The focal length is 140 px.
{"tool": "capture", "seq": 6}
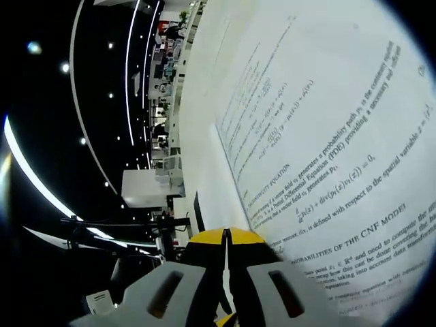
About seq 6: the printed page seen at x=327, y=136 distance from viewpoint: 4.8 centimetres
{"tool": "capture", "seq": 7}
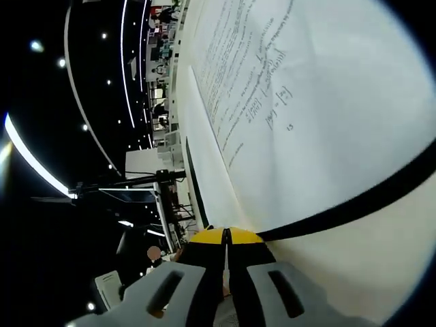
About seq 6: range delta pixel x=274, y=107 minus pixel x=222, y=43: -10.0 centimetres
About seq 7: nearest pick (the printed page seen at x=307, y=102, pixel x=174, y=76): the printed page seen at x=307, y=102
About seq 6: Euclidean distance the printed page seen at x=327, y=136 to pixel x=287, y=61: 5.1 centimetres
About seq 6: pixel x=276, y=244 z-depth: 7.8 centimetres
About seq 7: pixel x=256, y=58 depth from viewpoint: 5.4 centimetres
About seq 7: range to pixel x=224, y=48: 8.4 centimetres
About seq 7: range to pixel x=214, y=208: 20.1 centimetres
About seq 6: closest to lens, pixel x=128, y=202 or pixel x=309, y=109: pixel x=309, y=109
